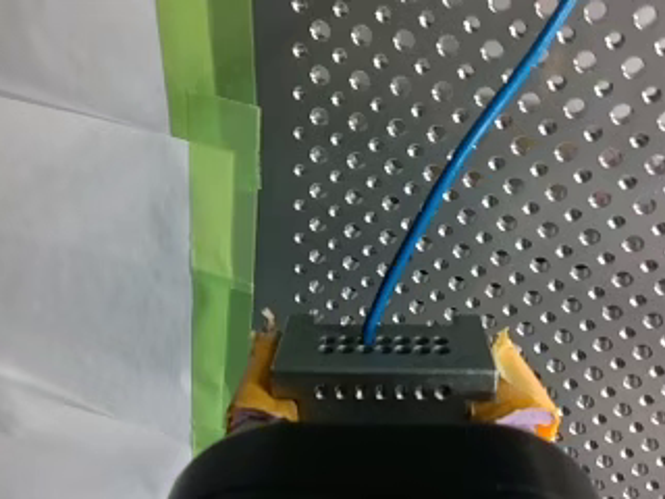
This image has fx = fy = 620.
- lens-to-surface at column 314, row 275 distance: 36.1 centimetres
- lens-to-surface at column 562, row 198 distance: 29.8 centimetres
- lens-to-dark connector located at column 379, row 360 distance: 11.5 centimetres
